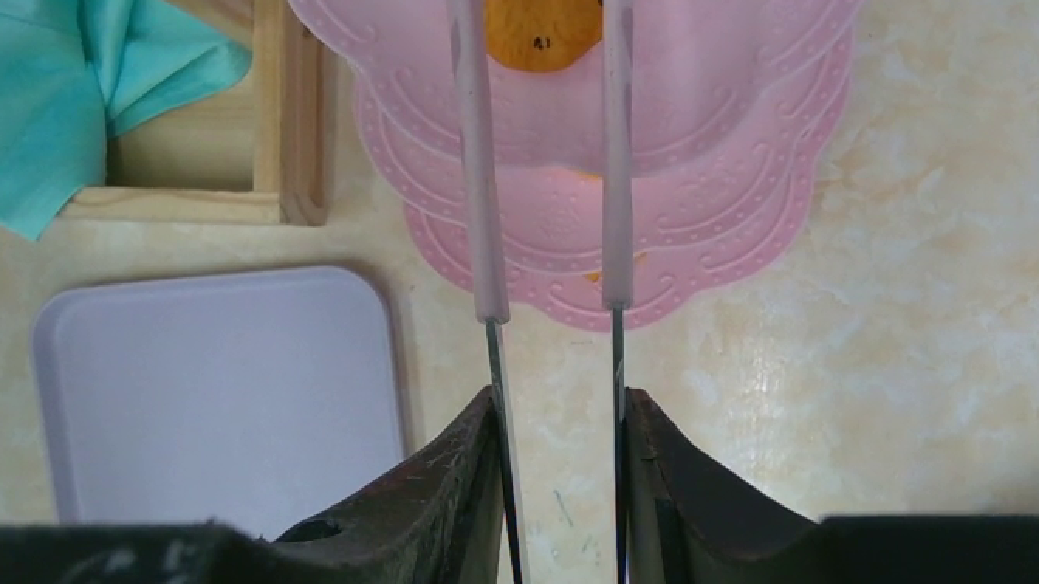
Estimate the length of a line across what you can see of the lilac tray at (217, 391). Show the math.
True span ~ 22.0 cm
Edges: (44, 424), (394, 392)
Span in the image = sqrt((394 - 44)**2 + (424 - 392)**2) = 351 px
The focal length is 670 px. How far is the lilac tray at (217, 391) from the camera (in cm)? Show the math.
Distance from the camera = focal length * true span / span in the image = 670 * 22.0 / 351 = 42.0 cm
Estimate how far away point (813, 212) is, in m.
0.379
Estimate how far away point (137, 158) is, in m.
0.391
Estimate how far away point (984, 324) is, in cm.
37.9
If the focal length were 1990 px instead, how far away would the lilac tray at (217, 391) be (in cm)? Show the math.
Distance from the camera = focal length * true span / span in the image = 1990 * 22.0 / 351 = 124.7 cm
